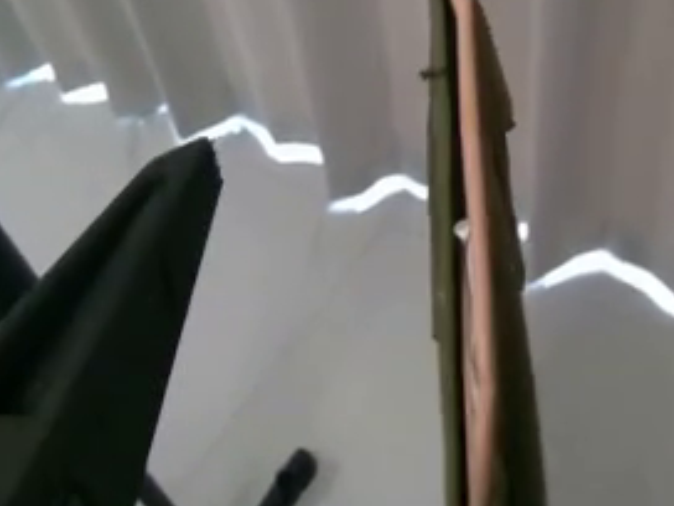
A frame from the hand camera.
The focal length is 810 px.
[request] How far does the camera sit from pixel (231,427)?
A: 130.0 cm B: 69.3 cm
[reply] A
[request] How long would a straight line from pixel (548,112) to pixel (633,85) be?
A: 14.2 cm B: 7.9 cm
[reply] A
[request] is the camera less than 300 cm away from pixel (283,212)
A: Yes B: No
[reply] A
[request] Tell me the distance from the viewpoint to pixel (633,155).
A: 67.0 cm B: 191.6 cm C: 113.3 cm
[reply] C
[request] Estimate the camera's range to pixel (548,112).
A: 232.0 cm B: 113.3 cm
[reply] B
[request] How far away does pixel (633,85) sit from the point where this was shot?
A: 102.3 cm B: 202.6 cm
[reply] A
[request] Compute the depth of pixel (132,135) in camera coordinates.
A: 173.2 cm B: 118.2 cm C: 80.7 cm
[reply] A
[request] Can you tell how far pixel (625,135) is from the camera?
A: 111.5 cm B: 71.2 cm C: 29.1 cm D: 45.5 cm
[reply] A
